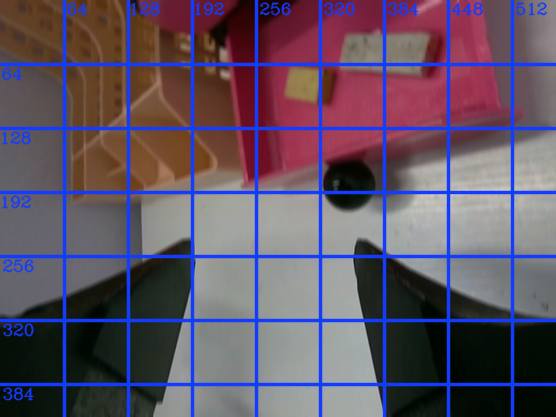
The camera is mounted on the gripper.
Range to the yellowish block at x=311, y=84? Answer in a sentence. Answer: From the lens, the yellowish block at x=311, y=84 is about 8.9 inches away.
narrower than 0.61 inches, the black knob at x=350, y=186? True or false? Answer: false
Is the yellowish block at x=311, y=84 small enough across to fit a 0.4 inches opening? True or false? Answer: false
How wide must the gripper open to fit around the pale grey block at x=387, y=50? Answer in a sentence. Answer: The physical width of the pale grey block at x=387, y=50 comes out to 0.8 inches.
